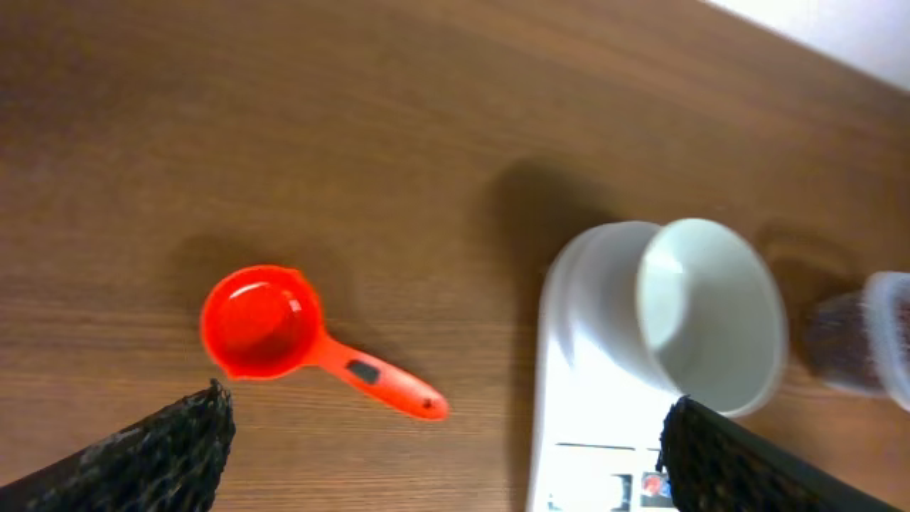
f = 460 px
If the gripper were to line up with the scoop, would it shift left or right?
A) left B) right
A
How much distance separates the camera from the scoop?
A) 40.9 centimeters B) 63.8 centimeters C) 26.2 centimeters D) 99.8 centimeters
C
